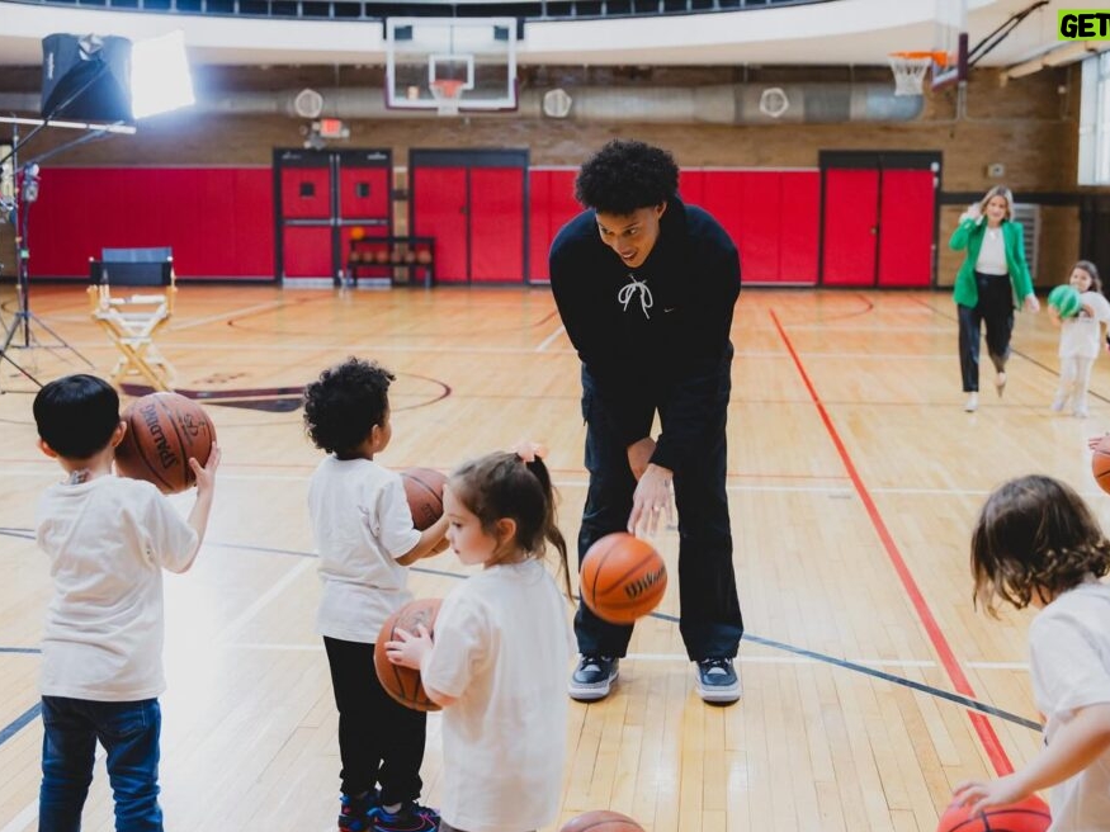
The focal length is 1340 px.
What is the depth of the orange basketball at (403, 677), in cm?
270.3
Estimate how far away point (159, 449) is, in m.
3.096
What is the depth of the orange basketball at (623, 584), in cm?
324.0
